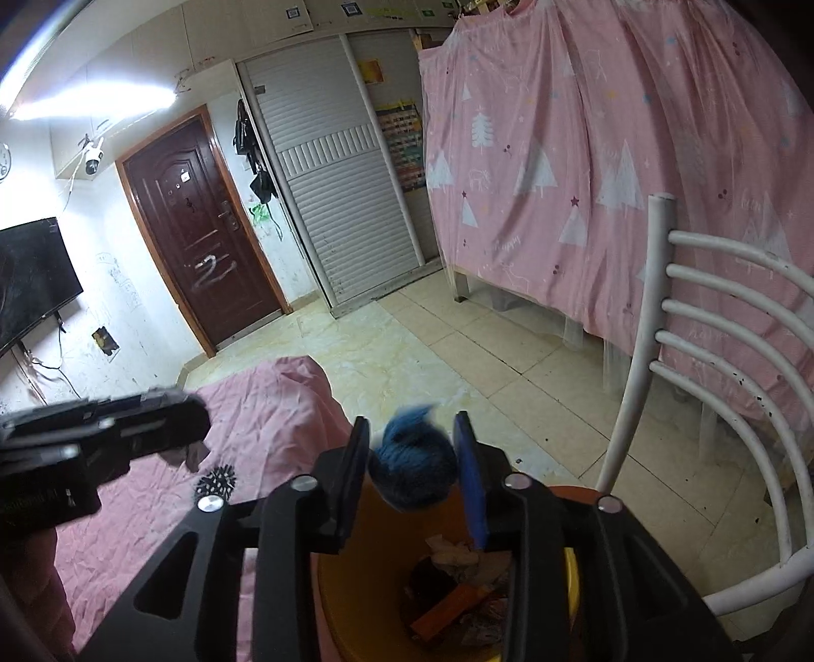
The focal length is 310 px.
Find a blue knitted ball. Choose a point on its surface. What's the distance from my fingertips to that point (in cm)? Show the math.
Where the fingertips would meet: pixel (411, 434), depth ≈ 12.9 cm
Blue knitted ball: pixel (413, 469), depth ≈ 9.4 cm
Ahead = object depth − fingertip depth = 9.4 − 12.9 = -3.5 cm
Right of the fingertips ≈ 0.0 cm
Down from the fingertips ≈ 0.2 cm
Straight-line distance = √(ahead² + right² + down²) = √((-3.5)² + 0.0² + 0.2²) = 3.5 cm
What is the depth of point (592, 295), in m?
0.925
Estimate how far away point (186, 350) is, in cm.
229.6
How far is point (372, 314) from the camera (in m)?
2.072
